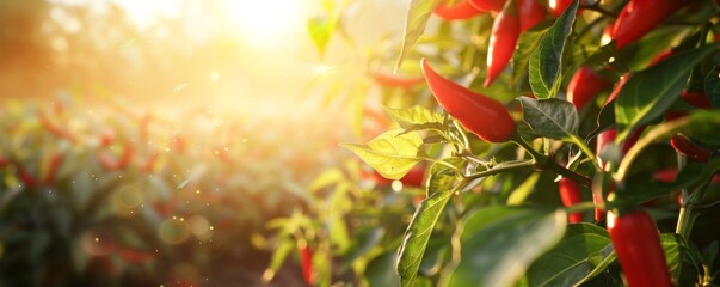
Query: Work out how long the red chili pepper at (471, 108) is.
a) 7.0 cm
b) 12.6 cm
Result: a)
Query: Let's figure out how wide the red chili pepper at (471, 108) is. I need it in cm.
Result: 2.0 cm
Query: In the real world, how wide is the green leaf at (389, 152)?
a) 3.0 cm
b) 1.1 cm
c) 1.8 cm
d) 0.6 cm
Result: a)
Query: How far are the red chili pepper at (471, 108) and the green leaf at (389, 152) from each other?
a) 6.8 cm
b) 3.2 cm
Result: a)
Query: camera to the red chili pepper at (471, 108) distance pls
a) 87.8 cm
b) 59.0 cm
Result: b)
